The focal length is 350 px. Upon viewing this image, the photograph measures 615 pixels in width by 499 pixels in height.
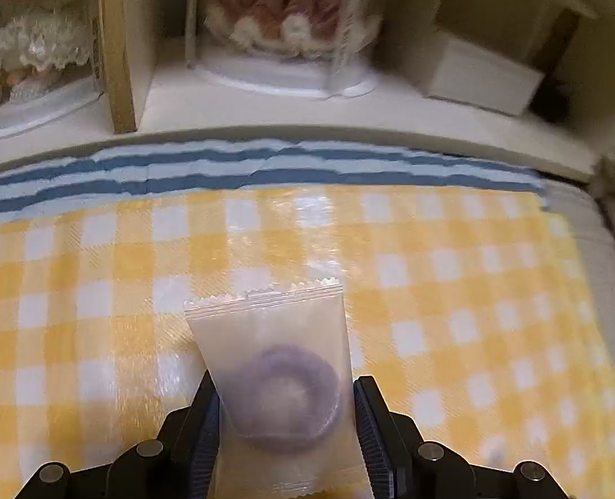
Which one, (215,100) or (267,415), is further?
(215,100)

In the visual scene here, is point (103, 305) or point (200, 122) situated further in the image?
point (200, 122)

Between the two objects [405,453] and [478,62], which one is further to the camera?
[478,62]

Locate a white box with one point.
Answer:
(481, 73)

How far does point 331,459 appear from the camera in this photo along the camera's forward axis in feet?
0.34

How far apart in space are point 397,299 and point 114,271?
140mm

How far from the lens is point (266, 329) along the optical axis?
0.11m

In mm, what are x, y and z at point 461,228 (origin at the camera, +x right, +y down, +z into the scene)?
(96, -15, 206)

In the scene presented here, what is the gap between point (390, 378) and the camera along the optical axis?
0.15 metres

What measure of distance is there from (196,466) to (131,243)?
0.13 metres

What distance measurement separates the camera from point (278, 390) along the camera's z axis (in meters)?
0.10

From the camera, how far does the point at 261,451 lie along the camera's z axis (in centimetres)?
10.2

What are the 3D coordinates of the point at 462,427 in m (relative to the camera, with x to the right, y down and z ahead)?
(0.075, 0.082, 0.139)

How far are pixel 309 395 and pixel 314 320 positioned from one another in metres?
0.03

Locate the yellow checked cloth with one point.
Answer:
(62,323)

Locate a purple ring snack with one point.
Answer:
[283, 396]

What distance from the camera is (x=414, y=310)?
0.17 metres

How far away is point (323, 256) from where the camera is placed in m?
0.18

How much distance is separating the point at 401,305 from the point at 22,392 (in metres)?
0.19

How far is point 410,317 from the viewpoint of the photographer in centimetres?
16.6
